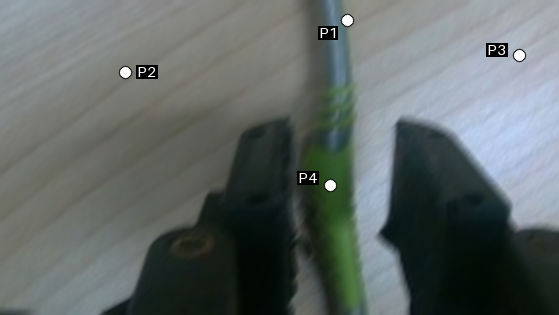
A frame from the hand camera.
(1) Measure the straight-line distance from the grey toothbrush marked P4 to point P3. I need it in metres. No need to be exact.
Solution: 0.06
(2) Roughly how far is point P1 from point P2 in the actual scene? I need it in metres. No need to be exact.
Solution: 0.05
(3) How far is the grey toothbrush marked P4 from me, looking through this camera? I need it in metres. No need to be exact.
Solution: 0.11
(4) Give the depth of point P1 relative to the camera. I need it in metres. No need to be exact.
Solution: 0.12
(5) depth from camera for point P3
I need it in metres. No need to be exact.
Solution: 0.13
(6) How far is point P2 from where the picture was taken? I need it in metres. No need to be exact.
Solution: 0.12
